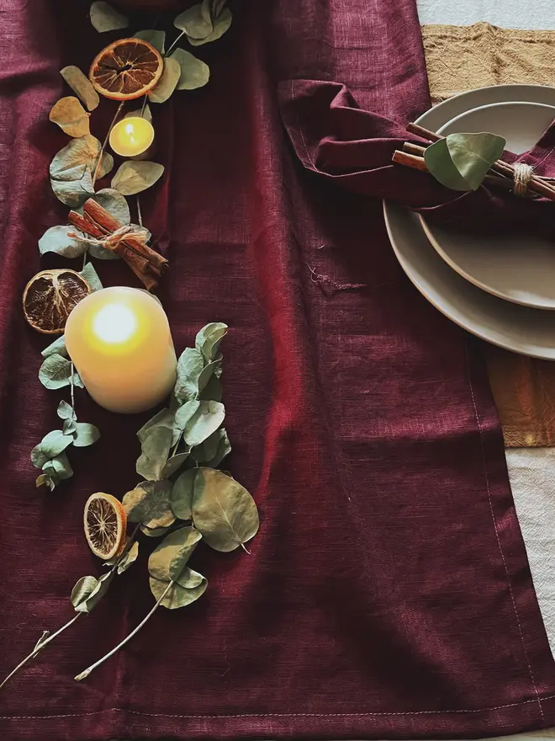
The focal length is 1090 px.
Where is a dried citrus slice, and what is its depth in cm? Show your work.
Location: (126, 69)
Opposite edges: (91, 82), (161, 57)
Span in the image = √((161 - 91)² + (82 - 57)²) = 74 px
Real span ≈ 6.7 cm
Depth = focal length × real span / span in the image = 1090 × 6.7 / 74 = 98.7 cm
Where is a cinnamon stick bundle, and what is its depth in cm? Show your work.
Location: (122, 246)
Opposite edges: (71, 210), (160, 276)
Span in the image = √((160 - 71)² + (276 - 210)²) = 111 px
Real span ≈ 9.2 cm
Depth = focal length × real span / span in the image = 1090 × 9.2 / 111 = 90.3 cm
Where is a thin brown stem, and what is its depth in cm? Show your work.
Location: (125, 639)
Opposite edges: (77, 681), (174, 583)
Span in the image = √((174 - 77)² + (681 - 583)²) = 138 px
Real span ≈ 9.9 cm
Depth = focal length × real span / span in the image = 1090 × 9.9 / 138 = 78.2 cm
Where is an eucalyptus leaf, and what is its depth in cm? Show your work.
Location: (463, 159)
Opposite edges: (428, 169), (506, 142)
Span in the image = √((506 - 428)² + (169 - 142)²) = 83 px
Real span ≈ 6.6 cm
Depth = focal length × real span / span in the image = 1090 × 6.6 / 83 = 86.7 cm
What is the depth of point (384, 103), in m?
1.024
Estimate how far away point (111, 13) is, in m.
1.016
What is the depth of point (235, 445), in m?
0.867
